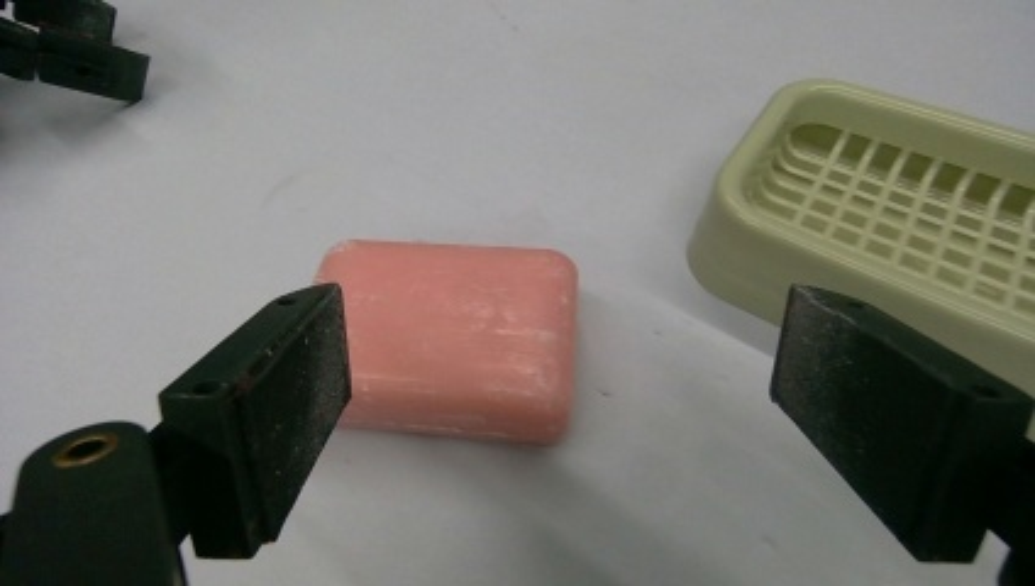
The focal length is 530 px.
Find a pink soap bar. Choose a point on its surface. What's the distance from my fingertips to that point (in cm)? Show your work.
Where the fingertips would meet: pixel (558, 323), depth ≈ 11.2 cm
Pink soap bar: pixel (457, 311), depth ≈ 14.3 cm
Forward = object depth - fingertip depth = 14.3 - 11.2 = 3.1 cm
Right of the fingertips ≈ -2.5 cm
Down from the fingertips ≈ -0.2 cm
Straight-line distance = √(forward² + right² + down²) = √(3.1² + (-2.5)² + (-0.2)²) = 4.0 cm
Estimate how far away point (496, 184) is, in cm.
21.2
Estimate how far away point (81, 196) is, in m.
0.223
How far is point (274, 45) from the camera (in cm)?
28.8
